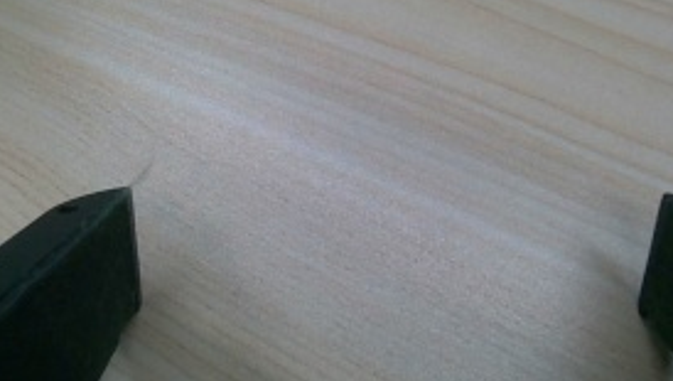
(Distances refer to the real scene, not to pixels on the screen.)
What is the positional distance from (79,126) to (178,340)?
5.2 centimetres

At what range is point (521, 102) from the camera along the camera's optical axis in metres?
0.116

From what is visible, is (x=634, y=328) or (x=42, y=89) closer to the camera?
(x=634, y=328)

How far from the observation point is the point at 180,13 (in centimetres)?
12.7

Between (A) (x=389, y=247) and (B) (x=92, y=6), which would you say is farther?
(B) (x=92, y=6)

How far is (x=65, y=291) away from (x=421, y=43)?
9.1 cm

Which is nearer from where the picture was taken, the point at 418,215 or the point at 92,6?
the point at 418,215

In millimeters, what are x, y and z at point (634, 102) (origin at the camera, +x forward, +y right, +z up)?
(116, 65, 19)

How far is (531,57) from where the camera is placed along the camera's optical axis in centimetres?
12.1

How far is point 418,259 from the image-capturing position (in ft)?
0.333

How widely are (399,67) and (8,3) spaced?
9.7cm

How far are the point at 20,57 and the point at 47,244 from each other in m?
0.078

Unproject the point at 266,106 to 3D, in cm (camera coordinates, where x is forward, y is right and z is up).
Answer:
(11.6, -1.5, 1.8)

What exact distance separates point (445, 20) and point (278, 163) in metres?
0.054

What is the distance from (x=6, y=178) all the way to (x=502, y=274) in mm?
101

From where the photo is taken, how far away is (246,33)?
0.125 meters

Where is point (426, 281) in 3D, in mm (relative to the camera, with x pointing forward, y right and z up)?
(100, 17, -17)

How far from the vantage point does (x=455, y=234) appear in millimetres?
103

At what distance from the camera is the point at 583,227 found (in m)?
0.104

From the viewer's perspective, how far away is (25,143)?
11.2 centimetres

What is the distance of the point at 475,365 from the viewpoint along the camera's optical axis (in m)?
0.093
